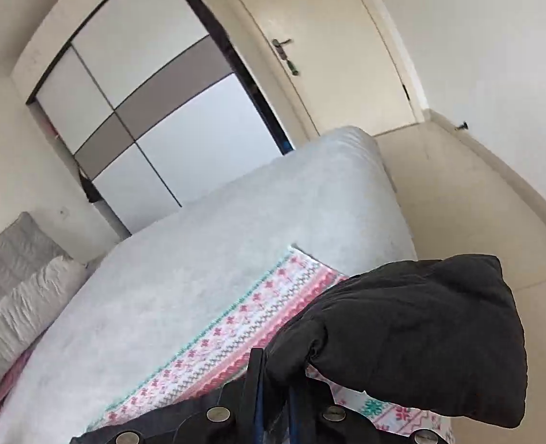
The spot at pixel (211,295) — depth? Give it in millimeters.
I'd say 577 millimeters.
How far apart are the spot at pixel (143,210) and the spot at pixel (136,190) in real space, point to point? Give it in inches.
Estimated: 7.3 inches.
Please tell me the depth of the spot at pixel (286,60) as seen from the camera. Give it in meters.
I'd estimate 2.064 meters.
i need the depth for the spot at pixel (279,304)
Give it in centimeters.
It's about 44.7 centimeters away.
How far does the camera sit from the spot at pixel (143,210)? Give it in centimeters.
Maybe 234.2 centimeters.
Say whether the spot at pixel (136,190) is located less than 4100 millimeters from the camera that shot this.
Yes.
